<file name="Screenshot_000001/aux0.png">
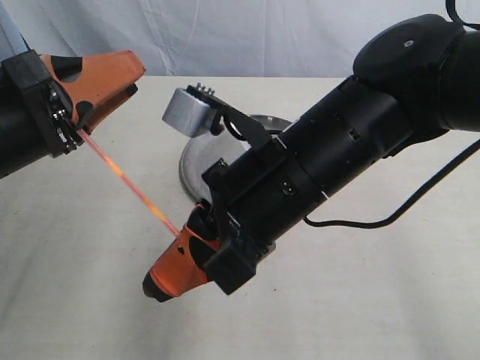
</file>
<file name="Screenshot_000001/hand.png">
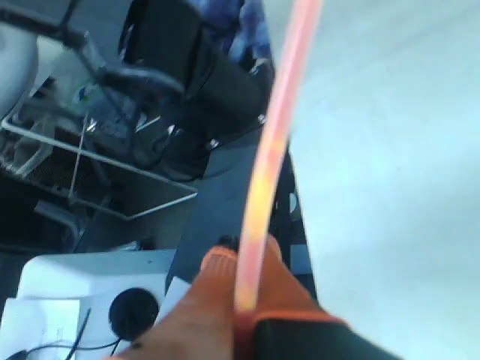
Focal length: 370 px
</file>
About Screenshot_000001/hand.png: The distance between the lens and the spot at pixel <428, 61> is 344 mm.
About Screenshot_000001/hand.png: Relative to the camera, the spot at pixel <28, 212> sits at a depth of 1501 mm.
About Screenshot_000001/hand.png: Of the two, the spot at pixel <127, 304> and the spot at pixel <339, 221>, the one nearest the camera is the spot at pixel <339, 221>.
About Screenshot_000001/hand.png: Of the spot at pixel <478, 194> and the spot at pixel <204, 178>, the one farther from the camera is the spot at pixel <204, 178>.
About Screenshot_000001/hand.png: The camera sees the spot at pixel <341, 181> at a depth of 352 mm.
